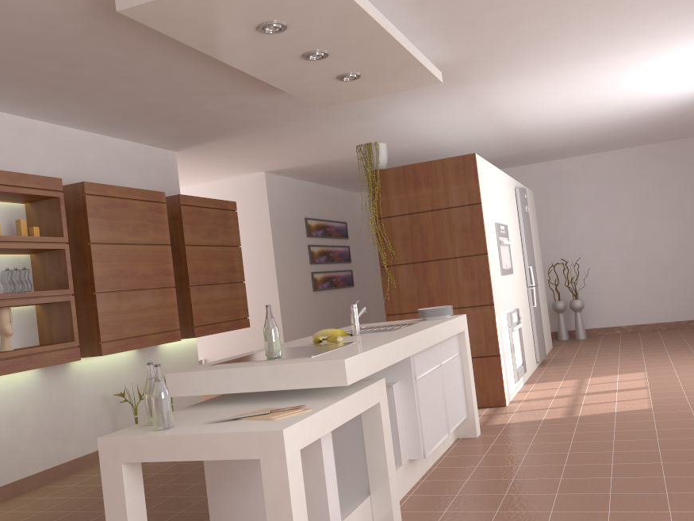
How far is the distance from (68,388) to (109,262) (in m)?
0.94

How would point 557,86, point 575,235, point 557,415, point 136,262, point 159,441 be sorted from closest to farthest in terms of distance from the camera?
1. point 159,441
2. point 557,415
3. point 136,262
4. point 557,86
5. point 575,235

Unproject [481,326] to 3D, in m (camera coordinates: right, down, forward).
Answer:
(1.06, 0.52, 5.50)

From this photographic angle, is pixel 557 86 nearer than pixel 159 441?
No

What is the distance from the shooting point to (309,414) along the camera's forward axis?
8.07 ft

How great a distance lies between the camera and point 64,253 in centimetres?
464

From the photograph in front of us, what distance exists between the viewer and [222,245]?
6.41m

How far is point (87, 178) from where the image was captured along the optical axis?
5.45m

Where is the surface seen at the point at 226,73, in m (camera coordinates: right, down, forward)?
(-0.76, -1.18, 4.47)

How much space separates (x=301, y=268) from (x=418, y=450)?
5291 mm

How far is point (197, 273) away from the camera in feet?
19.6

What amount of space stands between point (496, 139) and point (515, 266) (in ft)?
5.62

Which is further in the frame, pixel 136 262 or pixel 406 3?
pixel 136 262

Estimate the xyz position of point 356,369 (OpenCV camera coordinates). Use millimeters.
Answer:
(38, 431, 2765)

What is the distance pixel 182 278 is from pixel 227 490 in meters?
3.25

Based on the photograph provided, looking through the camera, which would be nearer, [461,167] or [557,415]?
[557,415]

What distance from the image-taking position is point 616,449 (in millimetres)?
3858

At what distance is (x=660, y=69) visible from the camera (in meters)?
5.52

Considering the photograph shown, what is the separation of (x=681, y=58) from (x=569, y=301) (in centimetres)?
500

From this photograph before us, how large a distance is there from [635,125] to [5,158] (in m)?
6.40

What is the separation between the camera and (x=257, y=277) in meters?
8.19

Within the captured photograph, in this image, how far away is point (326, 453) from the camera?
2.74 meters

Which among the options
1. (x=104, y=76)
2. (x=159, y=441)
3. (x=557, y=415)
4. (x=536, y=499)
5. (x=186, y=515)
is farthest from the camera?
(x=557, y=415)
